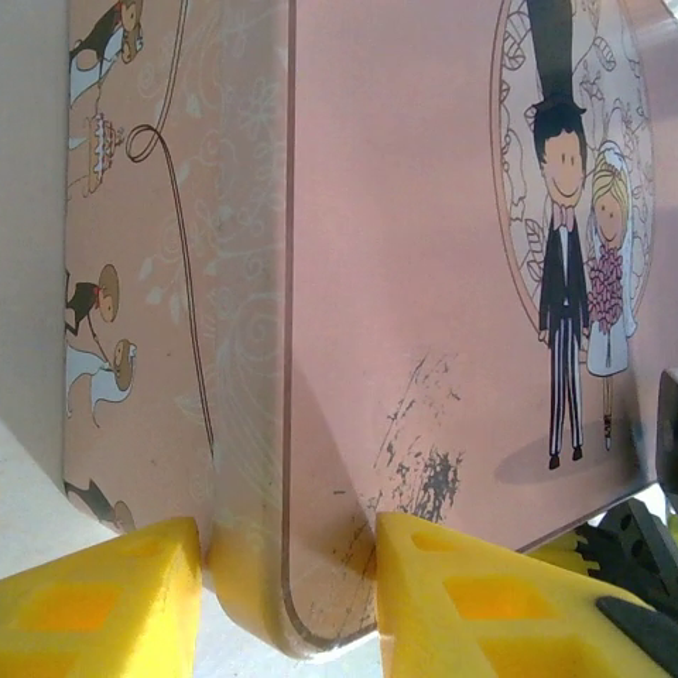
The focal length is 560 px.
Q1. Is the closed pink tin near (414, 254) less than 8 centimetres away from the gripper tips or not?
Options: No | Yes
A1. Yes

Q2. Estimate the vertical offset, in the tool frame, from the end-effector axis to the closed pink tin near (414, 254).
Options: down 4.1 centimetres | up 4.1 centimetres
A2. up 4.1 centimetres

